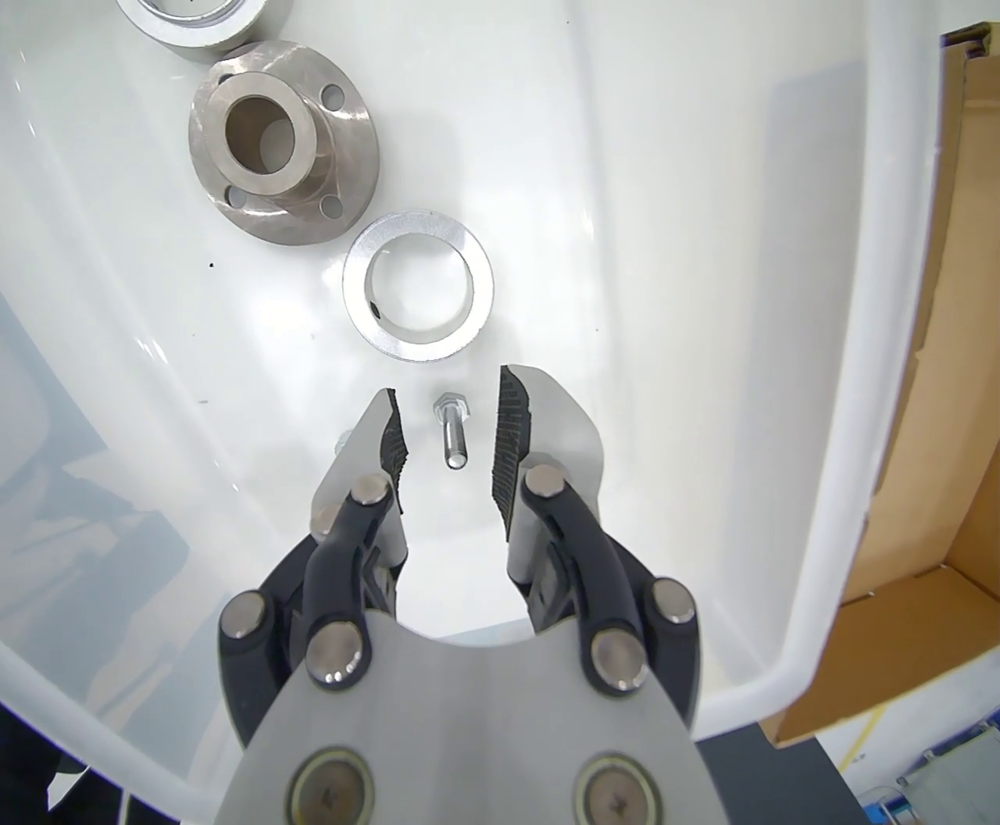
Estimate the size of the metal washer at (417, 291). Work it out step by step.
True size: about 5.0 cm
Edges: (417, 210), (417, 361)
Size in the image = 361 - 210 = 151 px
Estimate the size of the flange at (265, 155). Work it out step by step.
True size: about 5.5 cm
Edges: (208, 192), (360, 97)
Size in the image = sqrt((360 - 208)^2 + (192 - 97)^2) = 179 px
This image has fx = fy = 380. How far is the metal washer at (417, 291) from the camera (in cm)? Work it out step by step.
Depth = focal length * true size / size in the image = 380 * 5.0 / 151 = 12.6 cm
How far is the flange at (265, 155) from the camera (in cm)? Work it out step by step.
Depth = focal length * true size / size in the image = 380 * 5.5 / 179 = 11.7 cm
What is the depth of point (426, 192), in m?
0.13
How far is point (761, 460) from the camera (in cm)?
16.9
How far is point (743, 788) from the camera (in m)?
0.59
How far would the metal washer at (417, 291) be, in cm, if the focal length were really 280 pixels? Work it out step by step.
Depth = focal length * true size / size in the image = 280 * 5.0 / 151 = 9.3 cm
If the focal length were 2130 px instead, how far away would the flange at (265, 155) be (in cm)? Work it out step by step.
Depth = focal length * true size / size in the image = 2130 * 5.5 / 179 = 65.4 cm
